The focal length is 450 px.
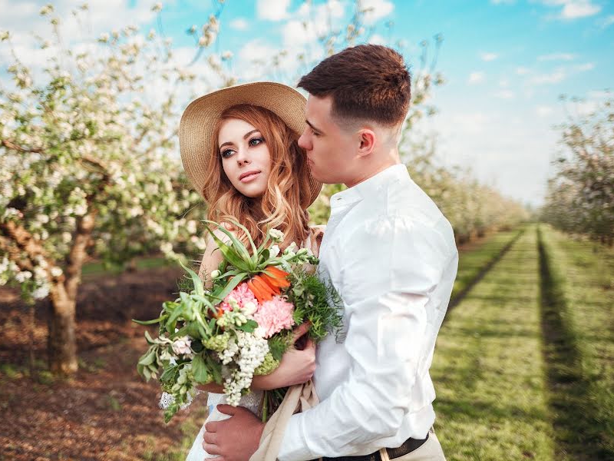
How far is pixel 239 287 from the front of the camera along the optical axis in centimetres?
161

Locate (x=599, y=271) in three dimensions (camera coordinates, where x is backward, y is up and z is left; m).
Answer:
(-17.17, -1.53, -10.89)

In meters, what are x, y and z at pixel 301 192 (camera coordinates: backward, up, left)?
(-2.65, 0.22, 0.04)

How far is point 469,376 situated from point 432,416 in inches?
249

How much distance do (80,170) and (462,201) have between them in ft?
91.1

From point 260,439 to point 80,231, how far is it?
6185 mm

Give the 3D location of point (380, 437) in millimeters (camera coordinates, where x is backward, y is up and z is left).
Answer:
(-1428, -653, -231)

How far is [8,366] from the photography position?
24.7ft

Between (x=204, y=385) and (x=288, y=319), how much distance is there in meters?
0.46

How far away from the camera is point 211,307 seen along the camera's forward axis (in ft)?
4.75

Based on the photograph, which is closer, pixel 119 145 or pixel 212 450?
pixel 212 450

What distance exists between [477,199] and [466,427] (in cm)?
3411

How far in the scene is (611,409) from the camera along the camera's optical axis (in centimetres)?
571

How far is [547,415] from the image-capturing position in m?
5.96

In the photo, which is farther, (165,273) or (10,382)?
(165,273)

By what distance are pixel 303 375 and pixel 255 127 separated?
4.61 feet

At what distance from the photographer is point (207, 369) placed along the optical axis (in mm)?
1479

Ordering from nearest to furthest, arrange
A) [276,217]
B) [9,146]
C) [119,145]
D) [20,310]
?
1. [276,217]
2. [9,146]
3. [119,145]
4. [20,310]

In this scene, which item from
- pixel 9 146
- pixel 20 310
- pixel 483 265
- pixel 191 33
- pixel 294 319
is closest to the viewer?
pixel 294 319

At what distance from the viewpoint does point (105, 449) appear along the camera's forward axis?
16.8 ft

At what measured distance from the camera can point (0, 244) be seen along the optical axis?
538cm

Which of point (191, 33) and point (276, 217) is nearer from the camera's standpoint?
point (276, 217)

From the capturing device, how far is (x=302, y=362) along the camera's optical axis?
159 centimetres
